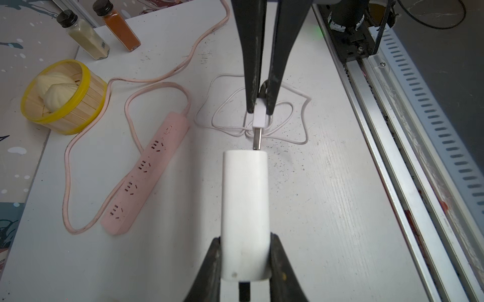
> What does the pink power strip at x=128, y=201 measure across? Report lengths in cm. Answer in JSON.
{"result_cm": 5.0}
